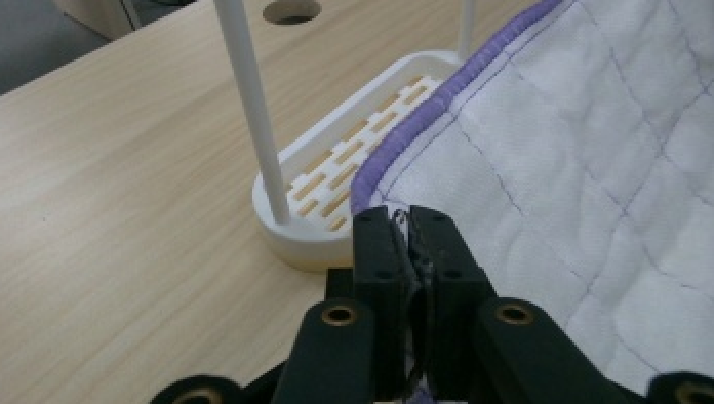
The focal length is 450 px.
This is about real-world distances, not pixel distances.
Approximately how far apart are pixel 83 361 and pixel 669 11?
290mm

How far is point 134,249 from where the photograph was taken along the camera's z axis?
224 mm

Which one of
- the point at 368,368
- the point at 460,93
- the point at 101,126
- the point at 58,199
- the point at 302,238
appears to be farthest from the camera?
the point at 101,126

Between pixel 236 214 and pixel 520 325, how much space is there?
0.630 ft

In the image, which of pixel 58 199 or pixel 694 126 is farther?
pixel 58 199

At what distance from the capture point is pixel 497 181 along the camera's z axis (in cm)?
14.5

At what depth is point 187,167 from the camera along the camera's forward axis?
0.856 feet

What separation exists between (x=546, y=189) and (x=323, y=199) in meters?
0.106

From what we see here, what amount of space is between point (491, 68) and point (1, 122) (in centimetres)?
31.4

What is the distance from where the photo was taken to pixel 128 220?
237 mm

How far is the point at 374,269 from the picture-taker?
0.079 meters

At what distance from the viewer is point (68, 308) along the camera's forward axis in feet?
0.670

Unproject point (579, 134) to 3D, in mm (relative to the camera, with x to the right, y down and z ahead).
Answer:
(87, -26, 173)

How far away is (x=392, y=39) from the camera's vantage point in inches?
13.40

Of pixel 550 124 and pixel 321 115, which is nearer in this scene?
pixel 550 124

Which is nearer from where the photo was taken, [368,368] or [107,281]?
[368,368]

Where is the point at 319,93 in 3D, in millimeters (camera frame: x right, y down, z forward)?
(-25, -73, 301)

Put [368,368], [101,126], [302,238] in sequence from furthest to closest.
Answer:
1. [101,126]
2. [302,238]
3. [368,368]

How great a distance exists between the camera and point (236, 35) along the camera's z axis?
0.128 metres

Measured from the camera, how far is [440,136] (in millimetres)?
136

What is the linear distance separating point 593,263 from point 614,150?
49mm

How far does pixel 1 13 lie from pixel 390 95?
214.3cm

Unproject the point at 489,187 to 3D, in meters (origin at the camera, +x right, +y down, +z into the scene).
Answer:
(0.042, -0.005, 0.141)
